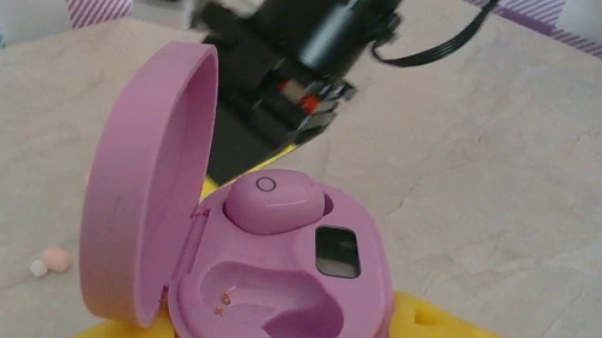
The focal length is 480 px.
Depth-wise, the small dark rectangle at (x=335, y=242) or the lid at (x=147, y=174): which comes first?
lid

